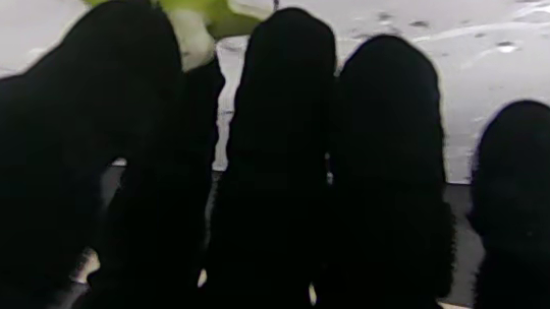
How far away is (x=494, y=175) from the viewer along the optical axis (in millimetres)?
108

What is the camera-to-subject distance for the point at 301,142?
0.353ft

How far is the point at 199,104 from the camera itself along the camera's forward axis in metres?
0.126

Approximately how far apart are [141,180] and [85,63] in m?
0.050

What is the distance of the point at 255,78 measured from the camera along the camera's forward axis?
0.112 meters

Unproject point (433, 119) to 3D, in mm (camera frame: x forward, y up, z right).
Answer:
(107, 7, 28)

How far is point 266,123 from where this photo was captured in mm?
108

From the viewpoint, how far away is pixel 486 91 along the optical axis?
24.4 cm

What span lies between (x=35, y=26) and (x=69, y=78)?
17.5cm

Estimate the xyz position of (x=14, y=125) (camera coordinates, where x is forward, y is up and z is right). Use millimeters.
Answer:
(64, 3, -32)

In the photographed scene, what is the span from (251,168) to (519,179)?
0.047 metres

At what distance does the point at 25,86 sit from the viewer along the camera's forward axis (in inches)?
2.72

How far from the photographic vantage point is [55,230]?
2.50 inches

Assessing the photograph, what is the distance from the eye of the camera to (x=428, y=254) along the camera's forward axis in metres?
0.108

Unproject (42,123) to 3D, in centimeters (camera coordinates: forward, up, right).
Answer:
(6.6, 0.4, -2.9)
